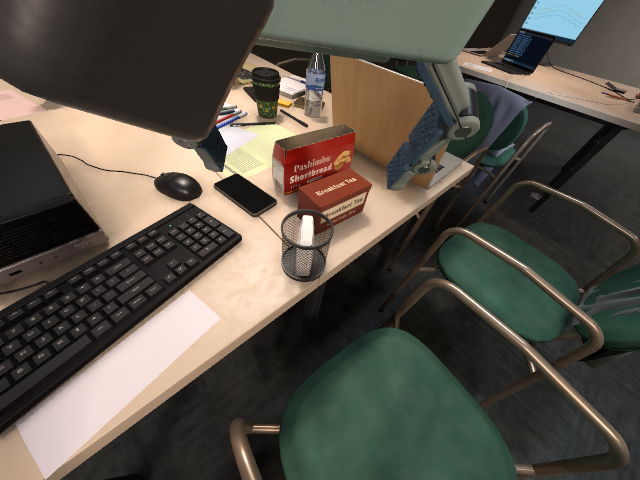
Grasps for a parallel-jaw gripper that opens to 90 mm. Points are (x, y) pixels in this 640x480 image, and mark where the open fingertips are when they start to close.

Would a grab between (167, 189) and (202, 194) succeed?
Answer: No

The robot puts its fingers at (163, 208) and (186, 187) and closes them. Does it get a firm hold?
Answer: No

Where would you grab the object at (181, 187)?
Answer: [[167, 198], [201, 185]]

